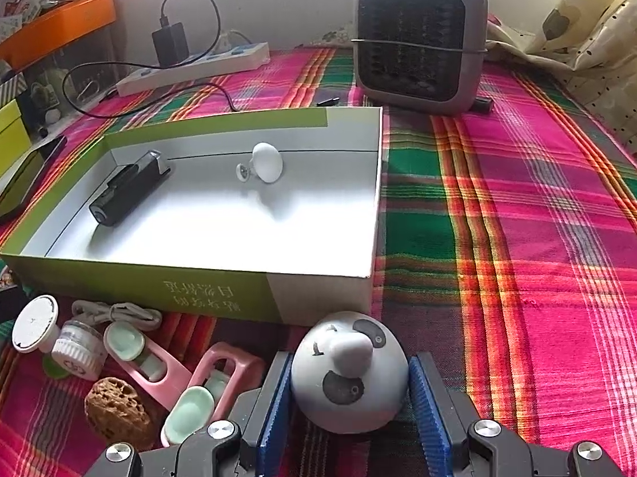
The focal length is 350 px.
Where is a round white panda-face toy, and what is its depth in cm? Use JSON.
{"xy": [350, 371], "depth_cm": 10.3}
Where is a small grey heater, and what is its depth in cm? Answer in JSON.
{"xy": [420, 20], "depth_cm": 22.5}
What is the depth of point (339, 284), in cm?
12.4
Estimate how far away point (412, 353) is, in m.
0.141
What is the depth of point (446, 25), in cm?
21.8
